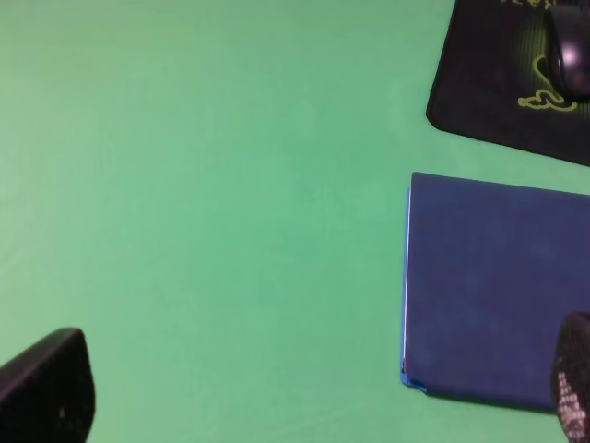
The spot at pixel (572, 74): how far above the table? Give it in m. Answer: 0.019 m
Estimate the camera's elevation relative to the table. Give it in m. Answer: 0.354 m
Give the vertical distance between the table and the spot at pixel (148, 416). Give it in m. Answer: 0.000 m
